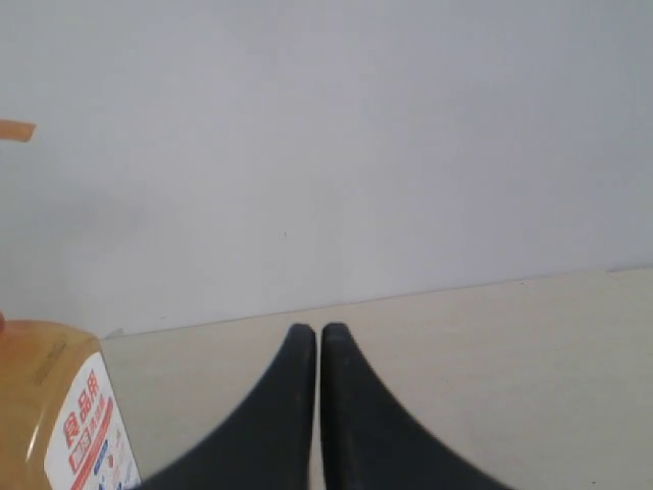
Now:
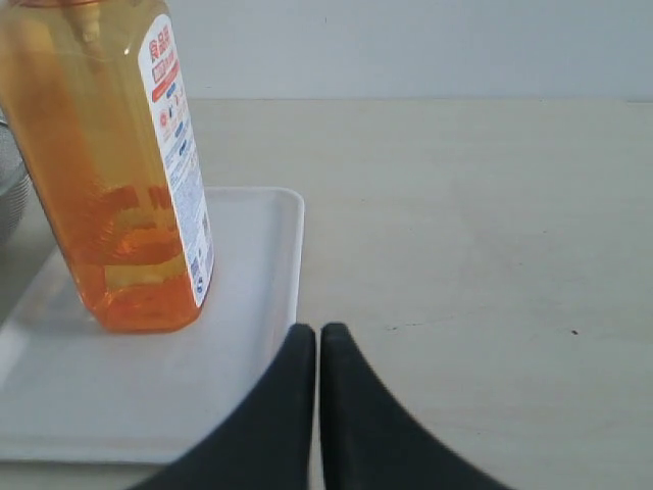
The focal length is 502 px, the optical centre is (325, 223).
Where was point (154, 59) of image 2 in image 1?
[72, 440]
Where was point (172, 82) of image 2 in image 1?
[103, 440]
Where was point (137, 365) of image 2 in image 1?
out of view
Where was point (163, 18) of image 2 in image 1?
[88, 363]
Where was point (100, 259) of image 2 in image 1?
out of view
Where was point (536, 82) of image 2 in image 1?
[512, 265]
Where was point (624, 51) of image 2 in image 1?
[593, 225]
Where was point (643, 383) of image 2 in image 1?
out of view
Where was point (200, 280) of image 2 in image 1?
out of view
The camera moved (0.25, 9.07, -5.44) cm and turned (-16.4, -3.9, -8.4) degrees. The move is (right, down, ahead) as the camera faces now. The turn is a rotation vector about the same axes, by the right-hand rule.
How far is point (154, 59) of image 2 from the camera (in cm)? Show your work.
Match in image 1: (72, 440)
Lens distortion: small
With the camera's turn undone = (72, 440) rotated by (16.4, 3.9, 8.4) degrees = (112, 249)
Disparity in y = 249 - 59 = 190 px
Pixels from centre = 249 - 223 = 26 px
Depth = (focal length · move down - pixels from centre · move ahead) / disparity = (502 · 9.07 - 26 · (-5.44)) / 190 = (4553.14 - (-141.44)) / 190 = 4694.58 / 190 = 24.7 cm
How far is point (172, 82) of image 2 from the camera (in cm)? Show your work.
Match in image 1: (103, 440)
Lens distortion: small
With the camera's turn undone = (103, 440) rotated by (16.4, 3.9, 8.4) degrees = (139, 253)
Disparity in y = 253 - 82 = 171 px
Pixels from centre = 253 - 223 = 30 px
Depth = (focal length · move down - pixels from centre · move ahead) / disparity = (502 · 9.07 - 30 · (-5.44)) / 171 = (4553.14 - (-163.2)) / 171 = 4716.34 / 171 = 27.6 cm
